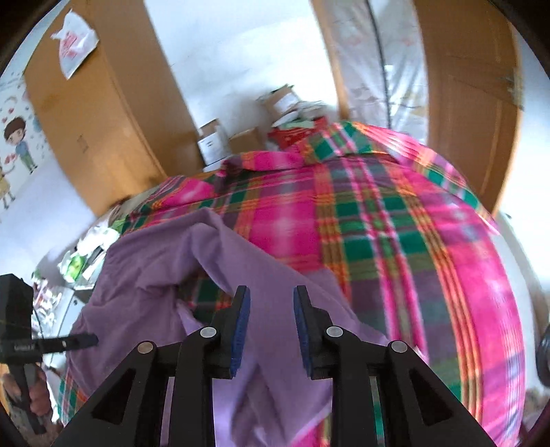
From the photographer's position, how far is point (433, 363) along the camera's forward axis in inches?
5.10

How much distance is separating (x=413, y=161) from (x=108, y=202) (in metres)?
1.50

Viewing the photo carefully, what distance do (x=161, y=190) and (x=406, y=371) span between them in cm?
62.4

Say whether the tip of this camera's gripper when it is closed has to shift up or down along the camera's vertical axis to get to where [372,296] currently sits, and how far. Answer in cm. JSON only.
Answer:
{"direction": "down", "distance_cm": 2.7}

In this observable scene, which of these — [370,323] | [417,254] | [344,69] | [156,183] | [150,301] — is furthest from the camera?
[344,69]

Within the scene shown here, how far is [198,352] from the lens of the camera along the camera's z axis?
0.06 meters

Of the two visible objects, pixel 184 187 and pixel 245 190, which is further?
pixel 184 187

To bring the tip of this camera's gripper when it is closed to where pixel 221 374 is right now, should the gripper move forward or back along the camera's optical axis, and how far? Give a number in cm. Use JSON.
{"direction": "back", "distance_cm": 6.5}

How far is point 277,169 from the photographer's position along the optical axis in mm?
413

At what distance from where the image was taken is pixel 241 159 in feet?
1.33

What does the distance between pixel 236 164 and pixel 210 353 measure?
39.1 cm

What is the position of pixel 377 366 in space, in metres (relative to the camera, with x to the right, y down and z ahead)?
(0.038, 0.048, 0.061)

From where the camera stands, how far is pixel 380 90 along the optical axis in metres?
1.16

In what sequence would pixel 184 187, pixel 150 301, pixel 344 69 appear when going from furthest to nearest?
pixel 344 69, pixel 184 187, pixel 150 301

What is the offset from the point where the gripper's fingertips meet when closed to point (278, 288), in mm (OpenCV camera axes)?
(3, 10, 57)

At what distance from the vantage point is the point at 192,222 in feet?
1.06

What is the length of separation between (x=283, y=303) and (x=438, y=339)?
0.16m

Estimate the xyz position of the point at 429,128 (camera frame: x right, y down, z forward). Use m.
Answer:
(1.293, -0.899, 1.241)

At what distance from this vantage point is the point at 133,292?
0.915 feet

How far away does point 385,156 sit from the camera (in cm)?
36.6

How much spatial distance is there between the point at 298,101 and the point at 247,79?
371 millimetres

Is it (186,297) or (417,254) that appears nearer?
(417,254)

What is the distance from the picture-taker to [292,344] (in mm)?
159

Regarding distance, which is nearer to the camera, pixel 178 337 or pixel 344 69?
pixel 178 337

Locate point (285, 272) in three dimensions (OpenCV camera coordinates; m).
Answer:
(0.011, 0.034, 0.195)

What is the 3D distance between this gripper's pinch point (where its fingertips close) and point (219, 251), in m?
0.12

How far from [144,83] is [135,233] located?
958mm
